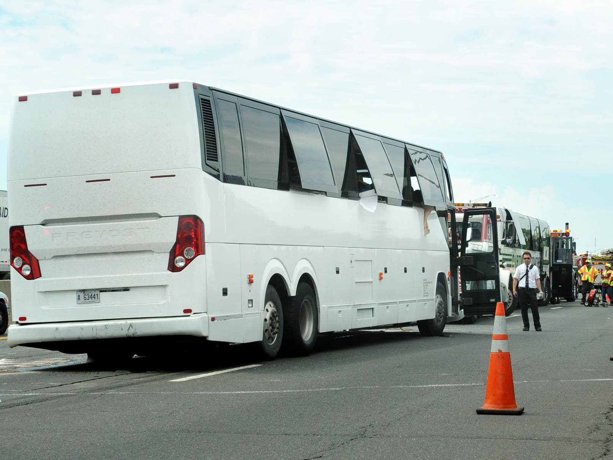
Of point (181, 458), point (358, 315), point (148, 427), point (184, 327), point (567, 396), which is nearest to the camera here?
point (181, 458)

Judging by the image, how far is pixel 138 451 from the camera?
6.17 meters

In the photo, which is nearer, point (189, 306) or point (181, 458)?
point (181, 458)

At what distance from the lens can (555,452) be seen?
19.9 ft

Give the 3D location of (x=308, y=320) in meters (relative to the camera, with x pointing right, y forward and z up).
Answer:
(0.03, 13.35, -1.34)

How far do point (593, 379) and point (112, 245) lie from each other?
5871 mm

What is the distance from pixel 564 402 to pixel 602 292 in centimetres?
3118

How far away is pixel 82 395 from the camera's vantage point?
899 centimetres

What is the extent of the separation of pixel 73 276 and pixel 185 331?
5.28ft

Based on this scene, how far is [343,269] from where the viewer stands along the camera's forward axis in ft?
47.6

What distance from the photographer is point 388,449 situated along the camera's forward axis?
621 centimetres

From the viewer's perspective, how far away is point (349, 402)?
840 centimetres

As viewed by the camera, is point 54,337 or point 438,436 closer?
point 438,436

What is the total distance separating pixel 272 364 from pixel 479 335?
7.64 meters

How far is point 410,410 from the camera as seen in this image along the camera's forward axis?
7899 mm

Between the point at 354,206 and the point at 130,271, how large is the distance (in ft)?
16.7

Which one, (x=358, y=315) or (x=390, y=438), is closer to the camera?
(x=390, y=438)

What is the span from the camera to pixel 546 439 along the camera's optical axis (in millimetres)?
6572

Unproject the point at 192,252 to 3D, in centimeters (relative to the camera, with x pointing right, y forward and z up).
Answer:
(-135, 1071, -27)

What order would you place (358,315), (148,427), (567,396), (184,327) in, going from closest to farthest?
(148,427) < (567,396) < (184,327) < (358,315)

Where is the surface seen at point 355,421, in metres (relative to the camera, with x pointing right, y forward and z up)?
(0.40, 7.35, -1.56)

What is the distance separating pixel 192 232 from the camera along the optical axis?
10.7m

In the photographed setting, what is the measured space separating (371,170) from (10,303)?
1471 cm
